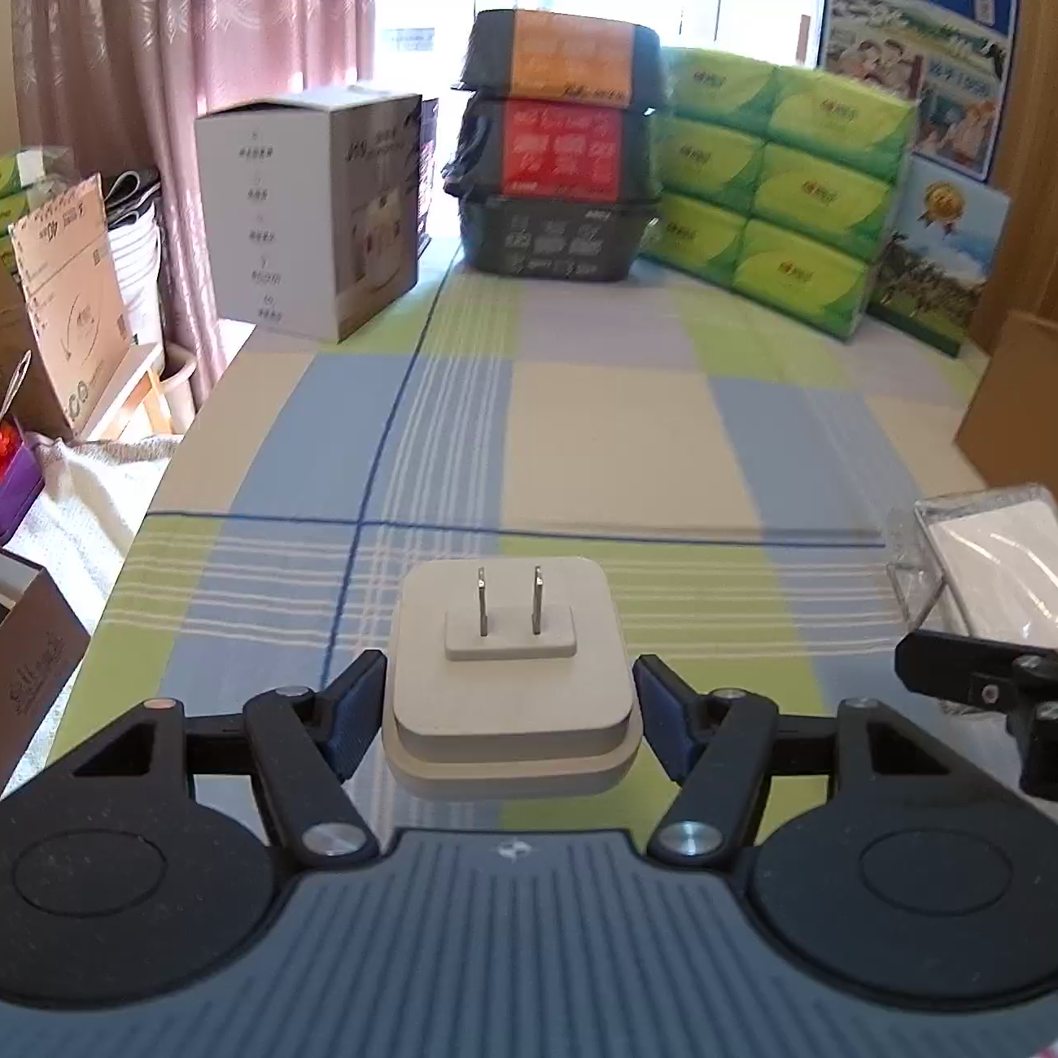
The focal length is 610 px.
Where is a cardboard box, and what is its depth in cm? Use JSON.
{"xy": [310, 181], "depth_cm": 34.5}
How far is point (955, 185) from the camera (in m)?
0.43
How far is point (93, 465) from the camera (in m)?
0.71
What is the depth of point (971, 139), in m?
0.41
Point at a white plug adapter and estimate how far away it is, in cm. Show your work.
Position in the image: (509, 688)
Opposite edges: (386, 682), (630, 673)
Span in pixels = √((630 - 386)² + (682 - 673)²) = 244 px
Actual span ≈ 5.3 cm
Distance from the camera = focal length · actual span / span in pixels = 610 · 5.3 / 244 = 13.2 cm
